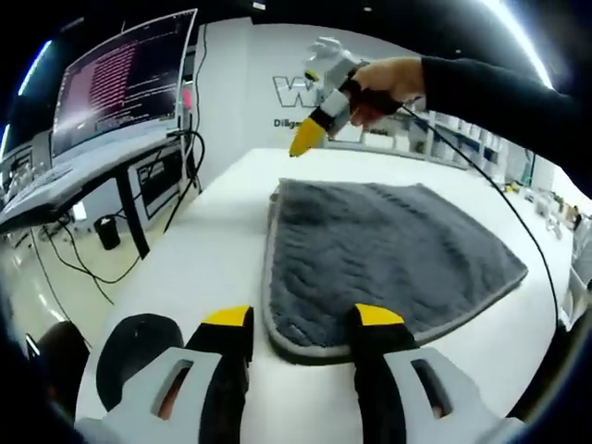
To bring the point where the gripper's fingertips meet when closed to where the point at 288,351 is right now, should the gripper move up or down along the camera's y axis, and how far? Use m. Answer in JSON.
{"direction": "down", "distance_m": 0.032}

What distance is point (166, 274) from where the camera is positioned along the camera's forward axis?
15.3 cm

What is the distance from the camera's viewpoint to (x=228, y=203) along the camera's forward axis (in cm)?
31.4

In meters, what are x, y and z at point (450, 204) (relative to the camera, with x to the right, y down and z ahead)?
(0.316, -0.034, 0.321)

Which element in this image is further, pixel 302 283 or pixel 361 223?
pixel 361 223

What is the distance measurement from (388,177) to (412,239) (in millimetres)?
387

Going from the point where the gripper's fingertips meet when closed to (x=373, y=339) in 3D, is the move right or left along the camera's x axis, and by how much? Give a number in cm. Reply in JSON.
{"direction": "right", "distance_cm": 3.6}

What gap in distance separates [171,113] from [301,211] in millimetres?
245

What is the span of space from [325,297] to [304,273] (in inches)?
1.19

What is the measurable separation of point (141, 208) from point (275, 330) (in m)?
2.057

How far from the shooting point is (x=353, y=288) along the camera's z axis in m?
0.147

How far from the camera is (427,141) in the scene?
215.7 centimetres

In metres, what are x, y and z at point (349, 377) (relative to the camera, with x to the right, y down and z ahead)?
(0.029, 0.093, 0.086)

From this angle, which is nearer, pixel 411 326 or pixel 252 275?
pixel 411 326

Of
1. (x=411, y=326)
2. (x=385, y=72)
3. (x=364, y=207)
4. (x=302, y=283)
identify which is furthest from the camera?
(x=364, y=207)

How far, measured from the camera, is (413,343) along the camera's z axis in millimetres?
64

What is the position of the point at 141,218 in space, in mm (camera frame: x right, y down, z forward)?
(-1585, -23, 1501)

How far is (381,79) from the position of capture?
0.190 metres

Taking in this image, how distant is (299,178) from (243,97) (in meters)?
2.367

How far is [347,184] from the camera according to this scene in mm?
390

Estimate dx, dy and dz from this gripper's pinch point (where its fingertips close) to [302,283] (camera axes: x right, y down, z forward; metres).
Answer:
(0.004, -0.001, 0.025)

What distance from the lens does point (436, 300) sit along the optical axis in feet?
0.416

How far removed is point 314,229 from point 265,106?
104.70 inches

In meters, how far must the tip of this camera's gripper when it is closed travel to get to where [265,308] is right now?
0.024

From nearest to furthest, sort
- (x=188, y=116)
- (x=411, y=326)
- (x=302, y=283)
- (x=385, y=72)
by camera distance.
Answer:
(x=411, y=326), (x=302, y=283), (x=385, y=72), (x=188, y=116)

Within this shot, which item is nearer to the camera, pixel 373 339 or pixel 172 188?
pixel 373 339

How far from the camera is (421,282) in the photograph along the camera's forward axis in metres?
0.148
